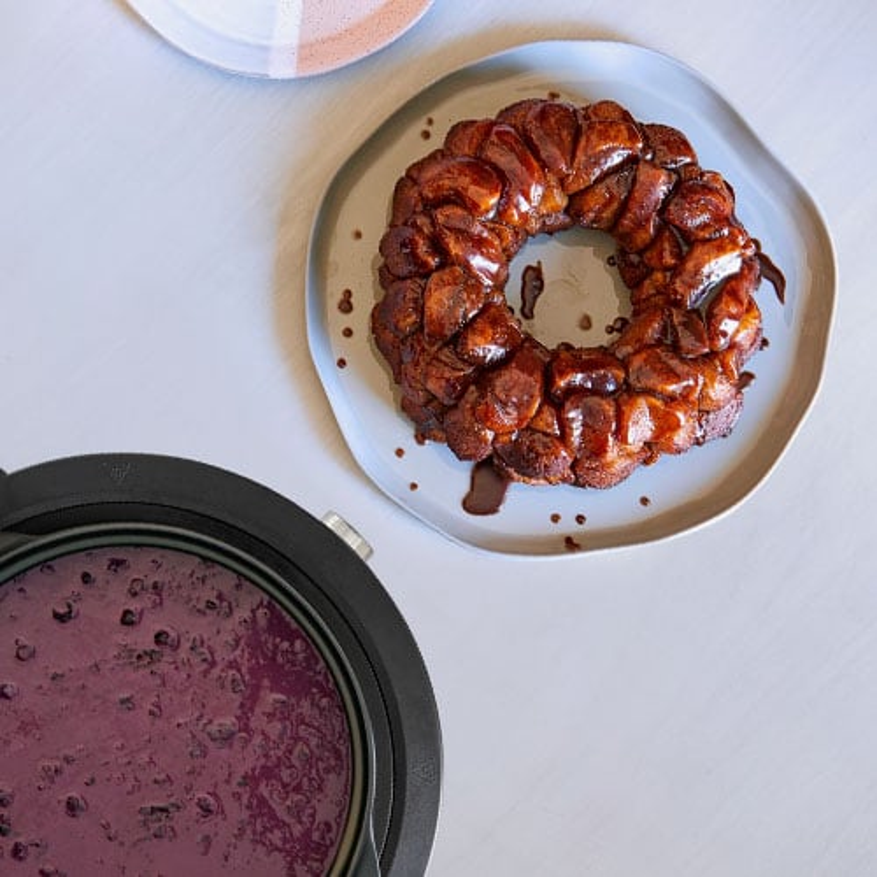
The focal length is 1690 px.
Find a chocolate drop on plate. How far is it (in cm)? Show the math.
Position in the image: (484, 488)
Edges: (479, 513), (491, 458)
Apparent span = √((491 − 479)² + (513 − 458)²) = 56 px
True span ≈ 3.2 cm
Distance from the camera = focal length × true span ÷ apparent span = 1690 × 3.2 ÷ 56 = 96.6 cm
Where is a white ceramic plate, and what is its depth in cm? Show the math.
Position in the image: (570, 300)
Edges: (307, 316), (834, 295)
Apparent span = √((834 − 307)² + (316 − 295)²) = 527 px
True span ≈ 30.7 cm
Distance from the camera = focal length × true span ÷ apparent span = 1690 × 30.7 ÷ 527 = 98.4 cm
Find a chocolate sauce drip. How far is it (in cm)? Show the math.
Position in the image: (532, 288)
Edges: (527, 318), (537, 262)
Apparent span = √((537 − 527)² + (318 − 262)²) = 57 px
True span ≈ 3.3 cm
Distance from the camera = focal length × true span ÷ apparent span = 1690 × 3.3 ÷ 57 = 97.8 cm
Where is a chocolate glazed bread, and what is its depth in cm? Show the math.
Position in the image: (569, 383)
Edges: (393, 200), (741, 390)
Apparent span = √((741 − 393)² + (390 − 200)²) = 396 px
True span ≈ 21.8 cm
Distance from the camera = focal length × true span ÷ apparent span = 1690 × 21.8 ÷ 396 = 93.0 cm
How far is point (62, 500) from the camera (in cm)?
75.8
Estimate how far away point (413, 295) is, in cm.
92.9
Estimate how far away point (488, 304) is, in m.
0.928
